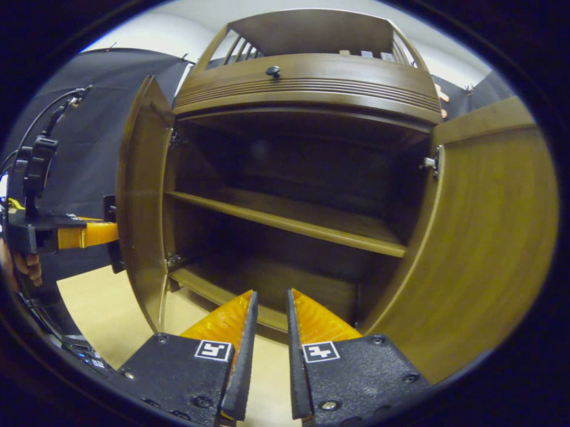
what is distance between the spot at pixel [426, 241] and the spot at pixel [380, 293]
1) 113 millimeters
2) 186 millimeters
2
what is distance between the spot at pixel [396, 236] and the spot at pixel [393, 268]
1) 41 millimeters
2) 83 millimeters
2
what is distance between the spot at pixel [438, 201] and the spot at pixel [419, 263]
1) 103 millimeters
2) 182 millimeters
1
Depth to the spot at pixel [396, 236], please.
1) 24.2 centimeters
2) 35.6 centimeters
2
